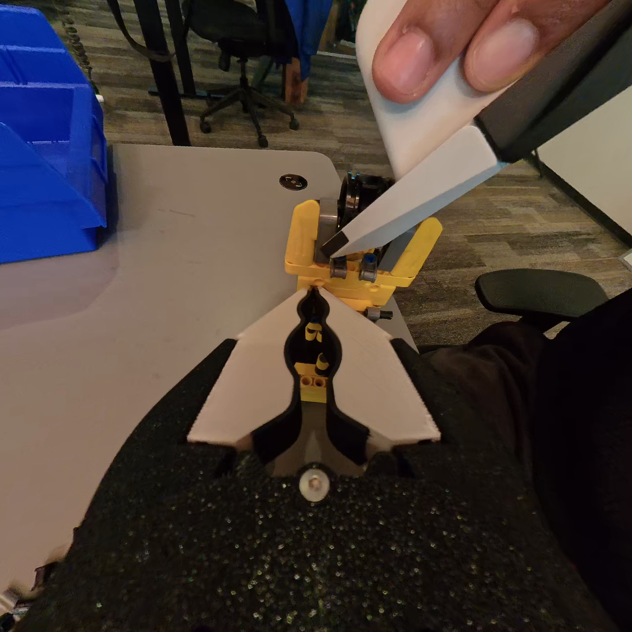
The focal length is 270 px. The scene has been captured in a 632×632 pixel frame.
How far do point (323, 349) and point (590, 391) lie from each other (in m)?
0.297

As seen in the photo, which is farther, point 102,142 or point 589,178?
point 589,178

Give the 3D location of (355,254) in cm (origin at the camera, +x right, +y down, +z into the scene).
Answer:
(2.0, -3.1, 13.4)

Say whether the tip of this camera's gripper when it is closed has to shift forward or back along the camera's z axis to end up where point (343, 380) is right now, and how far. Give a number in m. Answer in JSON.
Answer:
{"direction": "back", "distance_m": 0.073}

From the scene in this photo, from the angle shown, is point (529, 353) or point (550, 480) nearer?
point (550, 480)

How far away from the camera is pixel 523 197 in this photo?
1.961 metres

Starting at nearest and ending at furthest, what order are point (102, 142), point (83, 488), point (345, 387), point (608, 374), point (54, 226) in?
point (345, 387) → point (83, 488) → point (54, 226) → point (608, 374) → point (102, 142)

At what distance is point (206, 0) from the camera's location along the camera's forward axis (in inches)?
58.64

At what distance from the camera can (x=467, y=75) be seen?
2.79 inches

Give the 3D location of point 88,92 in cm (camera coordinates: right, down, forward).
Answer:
(-23.3, -22.9, 27.1)

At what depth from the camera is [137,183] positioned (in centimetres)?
28.4

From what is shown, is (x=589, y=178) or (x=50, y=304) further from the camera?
(x=589, y=178)

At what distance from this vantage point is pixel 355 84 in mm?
2721

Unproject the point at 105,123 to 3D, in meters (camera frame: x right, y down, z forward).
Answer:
(-1.323, -1.209, 1.670)

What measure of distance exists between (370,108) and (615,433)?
298.4 centimetres

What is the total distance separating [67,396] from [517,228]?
222.3cm

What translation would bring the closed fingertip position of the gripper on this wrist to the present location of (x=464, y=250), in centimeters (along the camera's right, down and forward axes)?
(84.3, -35.4, 135.1)

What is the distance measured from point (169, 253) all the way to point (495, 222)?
6.718 feet

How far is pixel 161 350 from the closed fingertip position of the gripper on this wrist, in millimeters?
123

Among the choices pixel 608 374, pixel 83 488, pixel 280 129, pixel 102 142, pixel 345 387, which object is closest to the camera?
pixel 345 387

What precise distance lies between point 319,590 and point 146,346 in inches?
7.66

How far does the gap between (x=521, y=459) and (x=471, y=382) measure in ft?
0.305

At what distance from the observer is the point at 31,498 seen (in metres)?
0.137

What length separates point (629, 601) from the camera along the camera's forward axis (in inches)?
7.88

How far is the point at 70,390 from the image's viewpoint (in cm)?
16.7

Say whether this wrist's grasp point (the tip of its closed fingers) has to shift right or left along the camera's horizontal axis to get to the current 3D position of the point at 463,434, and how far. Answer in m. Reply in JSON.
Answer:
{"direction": "right", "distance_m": 0.036}

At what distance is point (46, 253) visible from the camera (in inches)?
8.37
